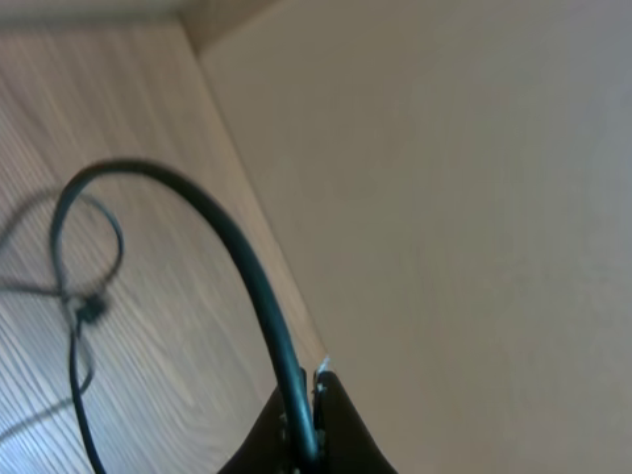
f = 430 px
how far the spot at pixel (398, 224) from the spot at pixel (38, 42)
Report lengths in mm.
476mm

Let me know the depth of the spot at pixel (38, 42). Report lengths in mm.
466mm

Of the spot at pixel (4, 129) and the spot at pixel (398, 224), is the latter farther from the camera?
Yes

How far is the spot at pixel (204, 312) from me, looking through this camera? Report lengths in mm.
575mm

